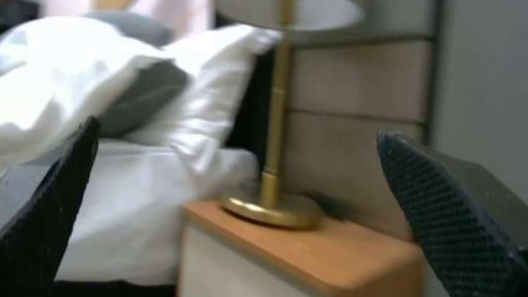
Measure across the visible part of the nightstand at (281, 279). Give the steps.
Physical span ≈ 50.8 cm
Edges: (179, 272), (422, 289)
Span in the image = sqrt((422 - 179)^2 + (289 - 272)^2) = 244 px
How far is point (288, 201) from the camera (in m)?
0.727
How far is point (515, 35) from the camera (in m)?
0.553
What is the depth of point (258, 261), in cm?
56.5
